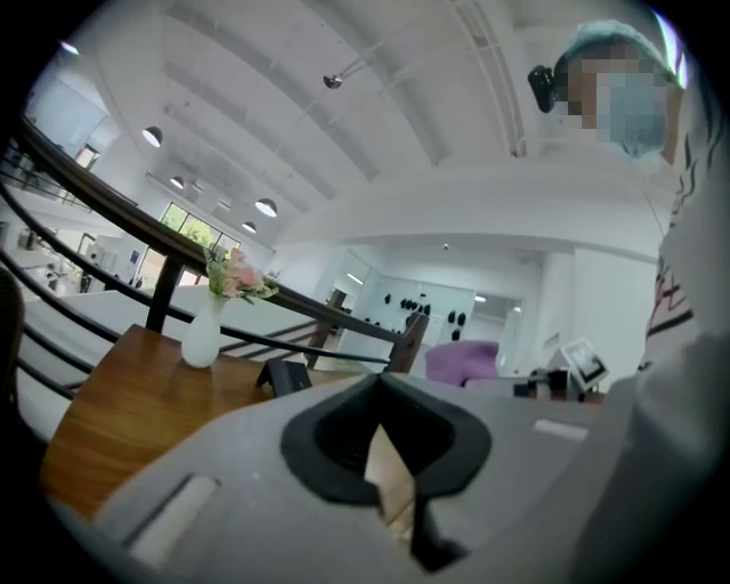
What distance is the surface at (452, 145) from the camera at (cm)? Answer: 244.3 centimeters
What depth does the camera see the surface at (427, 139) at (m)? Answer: 2.472 meters
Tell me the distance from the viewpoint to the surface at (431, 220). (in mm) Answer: 2223 millimeters
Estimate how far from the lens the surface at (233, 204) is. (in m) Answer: 4.304 meters
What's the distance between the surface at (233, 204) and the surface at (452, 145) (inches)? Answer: 247.2 inches
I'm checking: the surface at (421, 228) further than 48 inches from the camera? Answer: yes
